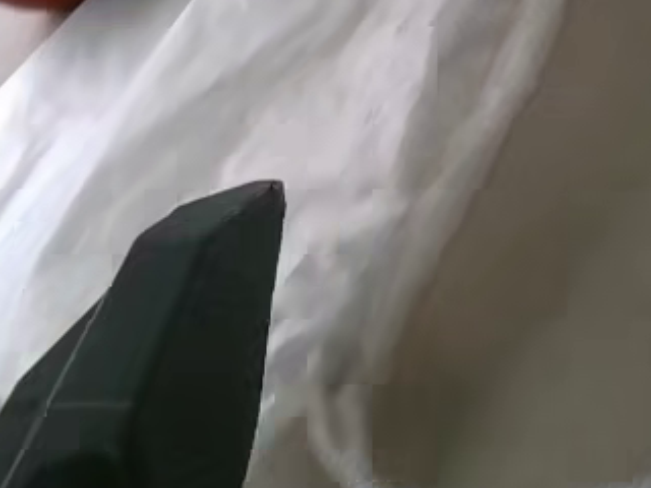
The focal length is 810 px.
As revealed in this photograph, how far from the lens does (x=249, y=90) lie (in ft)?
0.713

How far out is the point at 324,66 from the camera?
0.204m

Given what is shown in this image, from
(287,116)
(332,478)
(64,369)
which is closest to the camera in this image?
(64,369)

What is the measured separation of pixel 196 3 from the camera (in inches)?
10.50

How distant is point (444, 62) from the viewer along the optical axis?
0.564 feet

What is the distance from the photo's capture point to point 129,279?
76 mm

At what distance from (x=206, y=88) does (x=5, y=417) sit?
171mm

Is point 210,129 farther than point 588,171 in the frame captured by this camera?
Yes

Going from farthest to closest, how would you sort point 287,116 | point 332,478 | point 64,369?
point 287,116 → point 332,478 → point 64,369

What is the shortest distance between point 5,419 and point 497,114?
111 mm

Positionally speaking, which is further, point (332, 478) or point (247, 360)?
point (332, 478)

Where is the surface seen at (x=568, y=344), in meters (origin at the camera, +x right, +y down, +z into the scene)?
(0.036, 0.015, 0.116)

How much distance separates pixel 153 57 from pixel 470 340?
175 mm

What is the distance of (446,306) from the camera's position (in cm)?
13.4

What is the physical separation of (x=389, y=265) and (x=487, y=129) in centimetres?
3.4

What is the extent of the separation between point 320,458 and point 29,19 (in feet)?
1.160

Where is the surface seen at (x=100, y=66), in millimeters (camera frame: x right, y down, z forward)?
(-88, -71, 325)

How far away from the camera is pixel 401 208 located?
5.86 inches

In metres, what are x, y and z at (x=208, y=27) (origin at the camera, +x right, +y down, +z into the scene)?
(-0.036, -0.068, 0.251)

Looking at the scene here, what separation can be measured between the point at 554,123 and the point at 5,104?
0.266m

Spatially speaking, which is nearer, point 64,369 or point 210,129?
point 64,369

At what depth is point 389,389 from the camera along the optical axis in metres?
0.130

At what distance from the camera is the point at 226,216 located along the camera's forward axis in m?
0.085
